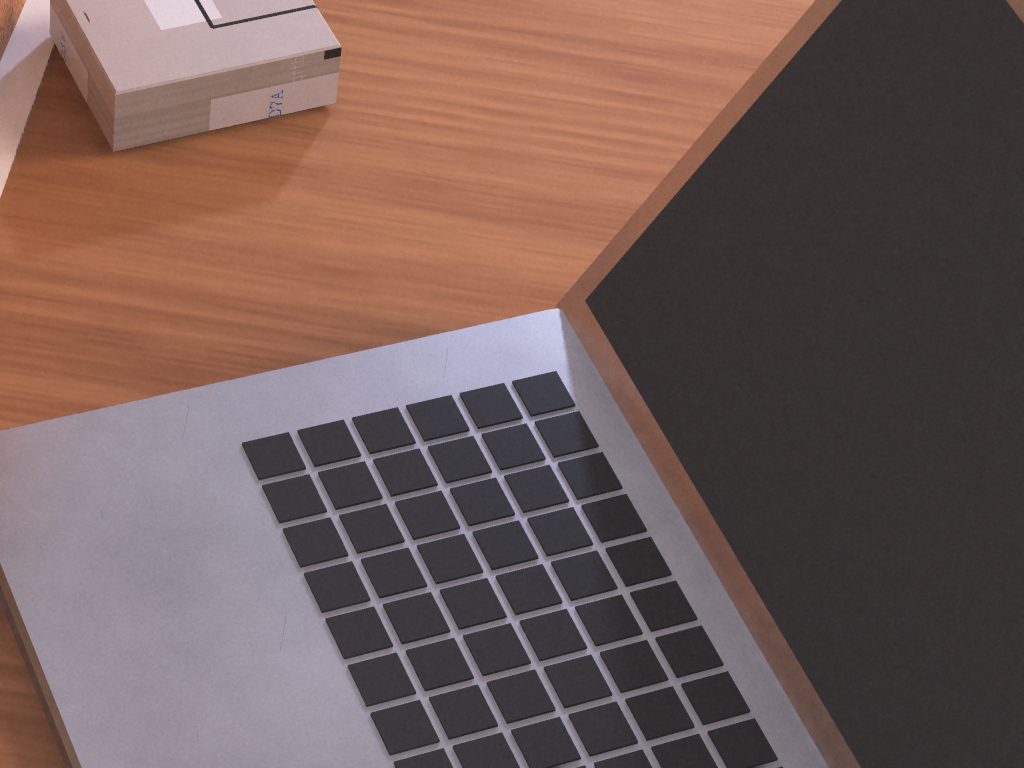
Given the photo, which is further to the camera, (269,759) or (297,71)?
(297,71)

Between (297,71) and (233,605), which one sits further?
(297,71)

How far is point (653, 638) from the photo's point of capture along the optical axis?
0.979 metres

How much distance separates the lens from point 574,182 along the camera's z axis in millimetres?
1136

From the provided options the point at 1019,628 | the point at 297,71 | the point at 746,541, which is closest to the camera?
the point at 1019,628

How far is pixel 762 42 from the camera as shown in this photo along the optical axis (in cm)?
120.3

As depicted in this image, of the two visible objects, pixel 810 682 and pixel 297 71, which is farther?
pixel 297 71

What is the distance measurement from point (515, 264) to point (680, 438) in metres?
0.114

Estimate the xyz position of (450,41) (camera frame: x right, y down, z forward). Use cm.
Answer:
(-2.3, -12.8, 118.2)

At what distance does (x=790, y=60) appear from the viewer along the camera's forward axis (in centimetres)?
101.9

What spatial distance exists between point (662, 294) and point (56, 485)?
208 mm

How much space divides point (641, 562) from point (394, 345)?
0.119 metres

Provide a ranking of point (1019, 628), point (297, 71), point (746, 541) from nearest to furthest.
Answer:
point (1019, 628) → point (746, 541) → point (297, 71)

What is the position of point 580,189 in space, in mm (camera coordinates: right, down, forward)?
(25, -70, 1134)

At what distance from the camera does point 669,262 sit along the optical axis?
1.041 m

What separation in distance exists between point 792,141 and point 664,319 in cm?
7.4

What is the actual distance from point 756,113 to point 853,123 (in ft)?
0.139

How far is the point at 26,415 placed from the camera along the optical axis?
1028 millimetres

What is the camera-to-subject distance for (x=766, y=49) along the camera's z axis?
120.1 cm

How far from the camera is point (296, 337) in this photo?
1.067 metres

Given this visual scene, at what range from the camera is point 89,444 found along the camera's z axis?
1.006 metres

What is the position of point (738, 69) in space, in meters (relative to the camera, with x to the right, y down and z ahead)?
(0.085, -0.119, 1.190)

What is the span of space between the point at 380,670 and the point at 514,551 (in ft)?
0.216
